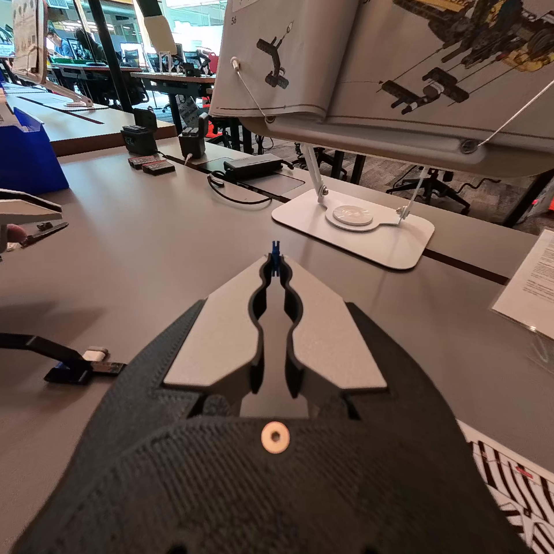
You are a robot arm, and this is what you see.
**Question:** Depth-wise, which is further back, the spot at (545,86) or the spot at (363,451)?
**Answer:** spot at (545,86)

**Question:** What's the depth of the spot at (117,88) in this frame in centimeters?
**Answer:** 123.6

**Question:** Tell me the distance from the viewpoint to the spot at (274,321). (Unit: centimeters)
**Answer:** 22.5

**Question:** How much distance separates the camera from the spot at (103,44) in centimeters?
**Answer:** 112.0

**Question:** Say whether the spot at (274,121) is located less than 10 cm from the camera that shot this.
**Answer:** no

